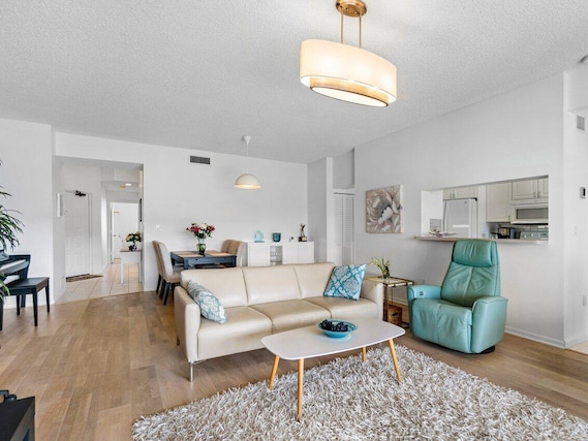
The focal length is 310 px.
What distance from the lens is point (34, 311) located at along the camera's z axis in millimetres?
3709

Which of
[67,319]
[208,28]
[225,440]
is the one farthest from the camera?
[67,319]

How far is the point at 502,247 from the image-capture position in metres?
3.68

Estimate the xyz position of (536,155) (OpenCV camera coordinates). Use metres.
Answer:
(2.60, -0.70, 3.36)

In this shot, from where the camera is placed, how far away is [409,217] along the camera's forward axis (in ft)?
15.9

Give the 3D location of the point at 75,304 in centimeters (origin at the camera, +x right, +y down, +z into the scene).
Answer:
(-338, 130, 476)

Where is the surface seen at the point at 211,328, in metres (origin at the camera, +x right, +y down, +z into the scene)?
(-0.68, 0.89, 2.53)

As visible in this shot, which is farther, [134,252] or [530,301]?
[134,252]

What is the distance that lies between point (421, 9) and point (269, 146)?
13.1 feet

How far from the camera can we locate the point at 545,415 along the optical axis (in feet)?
6.47

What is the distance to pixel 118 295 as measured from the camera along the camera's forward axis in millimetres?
5384

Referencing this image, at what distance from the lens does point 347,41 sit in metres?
2.64

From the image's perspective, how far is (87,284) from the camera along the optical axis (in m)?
6.39

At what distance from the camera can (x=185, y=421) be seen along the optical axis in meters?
1.88

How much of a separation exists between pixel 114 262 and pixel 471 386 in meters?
11.2

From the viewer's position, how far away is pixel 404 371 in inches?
100

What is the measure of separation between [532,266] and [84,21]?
188 inches

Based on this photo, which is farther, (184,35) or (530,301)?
(530,301)

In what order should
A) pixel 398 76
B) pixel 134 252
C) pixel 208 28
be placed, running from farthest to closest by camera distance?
pixel 134 252 > pixel 398 76 > pixel 208 28

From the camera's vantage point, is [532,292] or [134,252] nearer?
[532,292]

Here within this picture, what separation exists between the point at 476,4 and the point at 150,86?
3.14 metres

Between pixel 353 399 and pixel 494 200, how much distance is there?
182 inches

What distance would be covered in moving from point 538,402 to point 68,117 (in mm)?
5986
